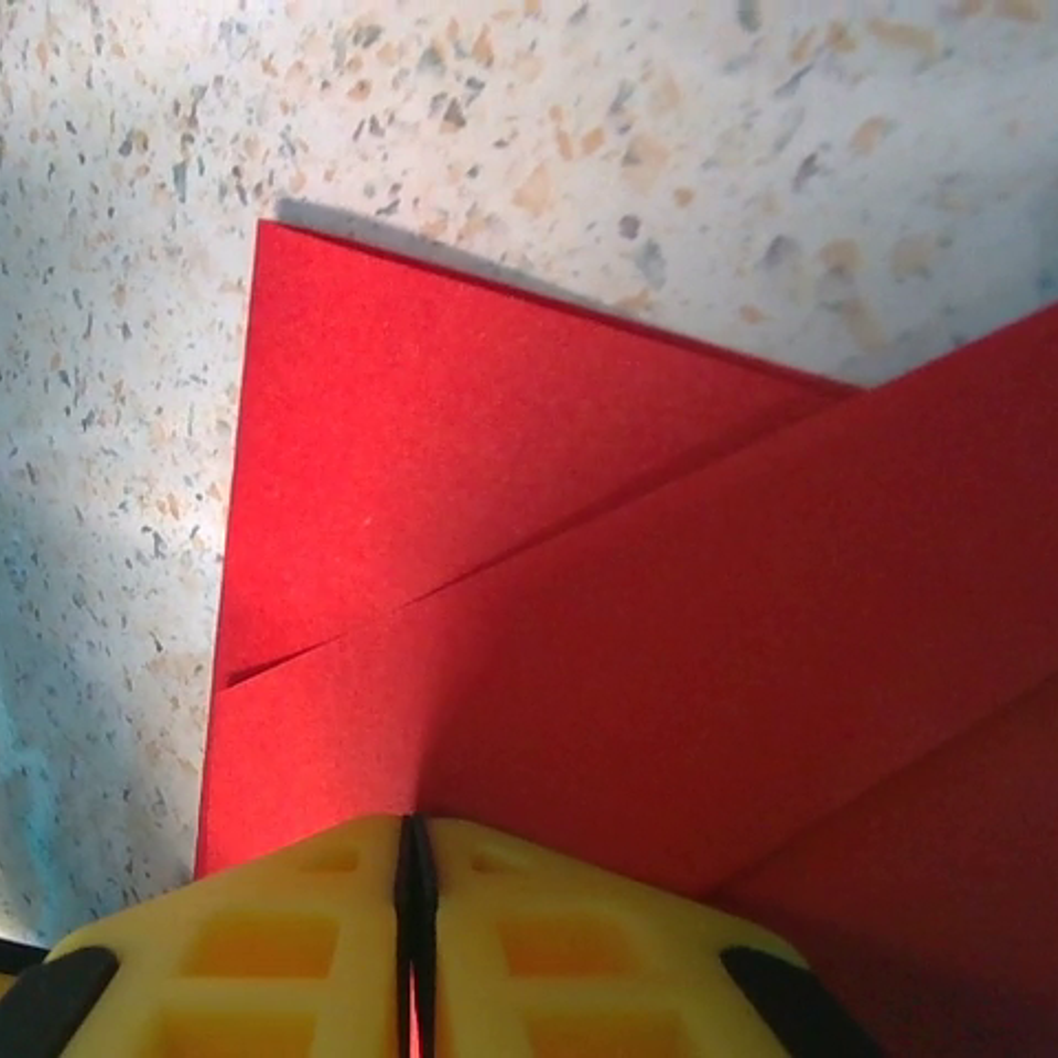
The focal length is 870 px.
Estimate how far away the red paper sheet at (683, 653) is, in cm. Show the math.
Real size: about 2.8 cm
Edge pixels: (618, 512), (774, 848)
Apparent size = sqrt((774 - 618)^2 + (848 - 512)^2) = 370 px
Depth = focal length * real size / apparent size = 870 * 2.8 / 370 = 6.6 cm
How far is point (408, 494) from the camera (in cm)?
8.3
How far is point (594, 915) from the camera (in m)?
0.069
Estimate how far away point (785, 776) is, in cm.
6.2
